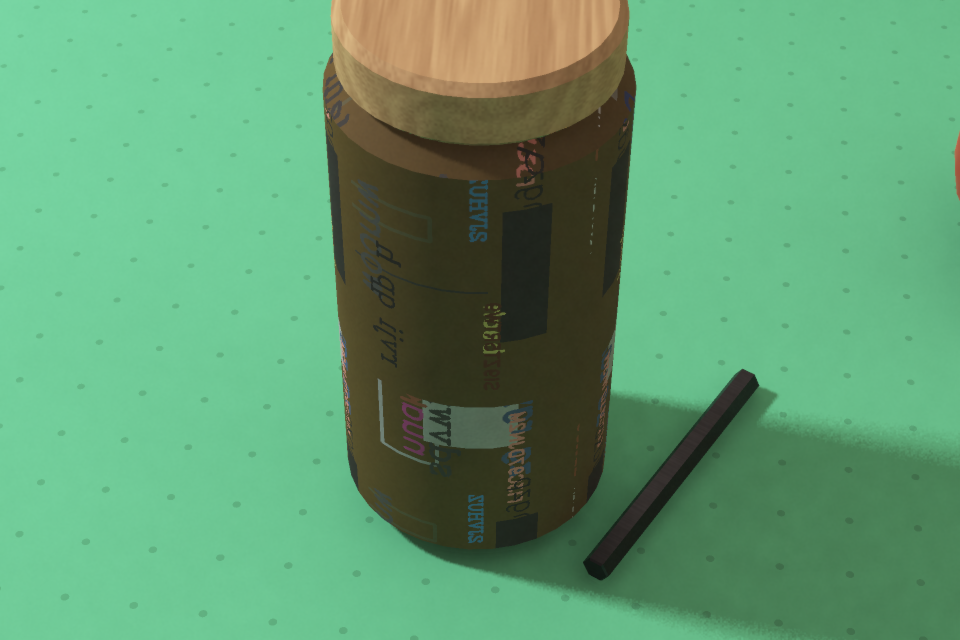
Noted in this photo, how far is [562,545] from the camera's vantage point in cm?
43.2

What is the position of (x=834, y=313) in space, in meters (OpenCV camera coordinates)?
(0.099, -0.002, 0.492)

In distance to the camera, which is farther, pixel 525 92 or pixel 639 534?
pixel 639 534

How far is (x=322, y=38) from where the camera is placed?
58.4cm

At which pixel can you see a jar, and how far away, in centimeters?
[478, 255], 35.7 centimeters

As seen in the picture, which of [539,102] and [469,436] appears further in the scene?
[469,436]

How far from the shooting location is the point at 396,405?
0.396 meters

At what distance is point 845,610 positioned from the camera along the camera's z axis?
419 millimetres

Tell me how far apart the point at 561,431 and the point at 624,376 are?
0.242 feet

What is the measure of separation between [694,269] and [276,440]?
132 mm

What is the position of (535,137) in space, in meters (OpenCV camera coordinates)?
(0.011, -0.035, 0.342)

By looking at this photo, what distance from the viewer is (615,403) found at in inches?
18.37

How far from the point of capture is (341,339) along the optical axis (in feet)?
1.340

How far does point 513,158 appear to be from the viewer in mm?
344

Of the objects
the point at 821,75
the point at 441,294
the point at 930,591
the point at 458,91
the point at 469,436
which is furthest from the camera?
the point at 821,75

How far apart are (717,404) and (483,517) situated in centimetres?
7.8

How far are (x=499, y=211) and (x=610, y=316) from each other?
57 mm

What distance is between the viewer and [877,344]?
0.483 metres
